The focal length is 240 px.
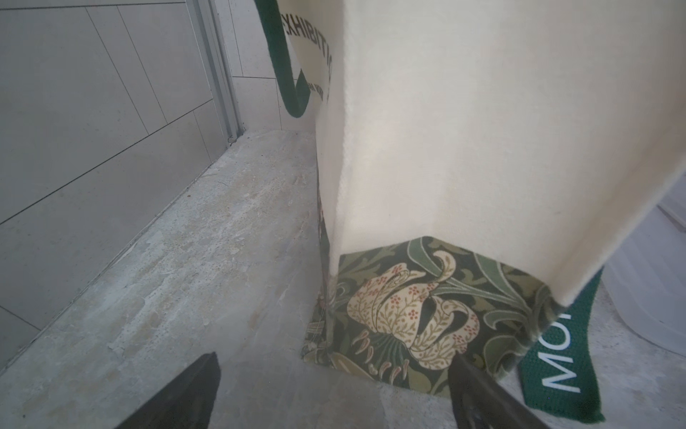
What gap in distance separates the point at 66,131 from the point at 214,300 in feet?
0.734

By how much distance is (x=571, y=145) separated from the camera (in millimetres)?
78

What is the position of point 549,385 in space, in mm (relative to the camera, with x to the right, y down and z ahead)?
(131, 91, 145)

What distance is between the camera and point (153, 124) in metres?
0.330

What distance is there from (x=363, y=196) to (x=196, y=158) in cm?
40.4

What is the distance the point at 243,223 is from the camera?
25.6 centimetres

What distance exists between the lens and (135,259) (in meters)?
0.223

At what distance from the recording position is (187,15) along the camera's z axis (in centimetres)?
35.8

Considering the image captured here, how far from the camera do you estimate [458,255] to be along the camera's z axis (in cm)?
11.7

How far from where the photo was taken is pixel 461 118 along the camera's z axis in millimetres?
87

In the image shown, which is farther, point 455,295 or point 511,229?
point 455,295

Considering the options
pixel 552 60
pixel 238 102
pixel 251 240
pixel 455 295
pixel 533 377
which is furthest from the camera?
pixel 238 102

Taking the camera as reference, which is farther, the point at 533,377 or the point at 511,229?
the point at 533,377

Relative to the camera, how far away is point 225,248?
9.13 inches

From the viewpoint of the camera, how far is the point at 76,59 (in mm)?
239

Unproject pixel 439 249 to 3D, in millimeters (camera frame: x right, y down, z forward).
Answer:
(53, 12, 121)

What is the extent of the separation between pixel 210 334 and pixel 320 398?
3.49 inches

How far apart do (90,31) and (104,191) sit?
0.154 m

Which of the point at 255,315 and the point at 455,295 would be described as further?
the point at 255,315

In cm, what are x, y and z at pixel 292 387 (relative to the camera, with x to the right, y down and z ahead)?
(-2.5, 9.5, 14.8)

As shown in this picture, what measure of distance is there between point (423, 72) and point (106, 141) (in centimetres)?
35.0

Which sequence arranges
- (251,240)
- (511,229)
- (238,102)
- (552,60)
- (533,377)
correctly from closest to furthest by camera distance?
1. (552,60)
2. (511,229)
3. (533,377)
4. (251,240)
5. (238,102)

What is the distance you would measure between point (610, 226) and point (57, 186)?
1.279 feet
